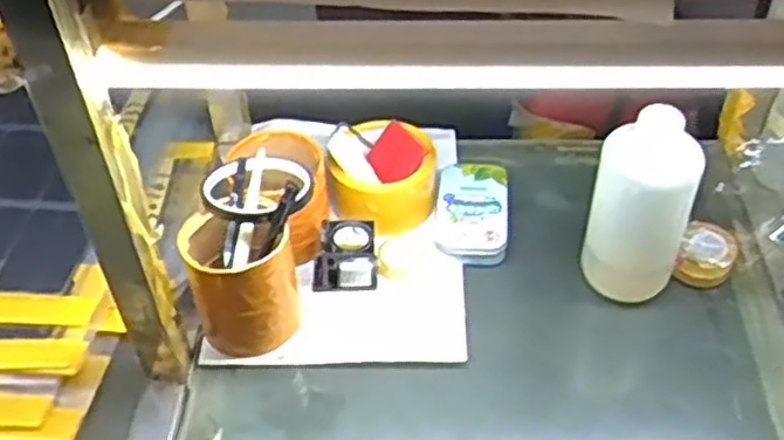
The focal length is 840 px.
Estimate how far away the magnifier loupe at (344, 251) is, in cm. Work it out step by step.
Edges: (345, 220), (345, 291)
Real span ≈ 6.0 cm
Span in the image = 291 - 220 = 71 px
Depth = focal length * real span / span in the image = 840 * 6.0 / 71 = 71.0 cm
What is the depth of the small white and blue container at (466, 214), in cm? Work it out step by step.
Edges: (472, 163), (472, 265)
Real span ≈ 9.3 cm
Span in the image = 265 - 163 = 102 px
Depth = focal length * real span / span in the image = 840 * 9.3 / 102 = 76.6 cm
